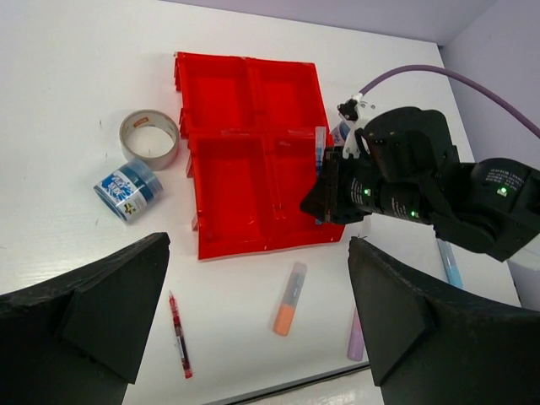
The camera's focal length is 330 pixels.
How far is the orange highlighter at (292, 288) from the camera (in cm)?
52.4
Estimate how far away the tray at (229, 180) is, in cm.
54.7
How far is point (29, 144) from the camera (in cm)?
47.8
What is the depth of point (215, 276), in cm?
51.2
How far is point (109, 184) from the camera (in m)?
0.440
